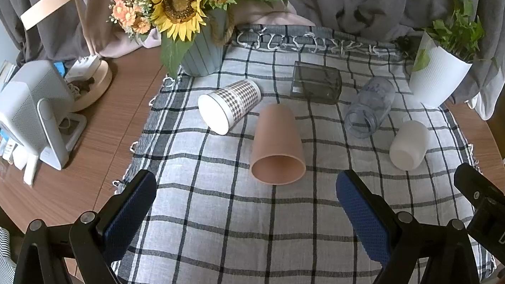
Which edge should a side-to-side scan start from, right or left, if the pink cup at (x=277, y=145) is meant to come after the white cup at (x=409, y=145)?
Right
Viewed from the camera, which direction does the white cup at (x=409, y=145) move if it trades places with the pink cup at (x=277, y=145): right or left?
Left
Using the usual image convention with the origin at the top-left corner, which has a greater row index: the houndstooth paper cup at (x=229, y=104) or the sunflower vase?
The houndstooth paper cup
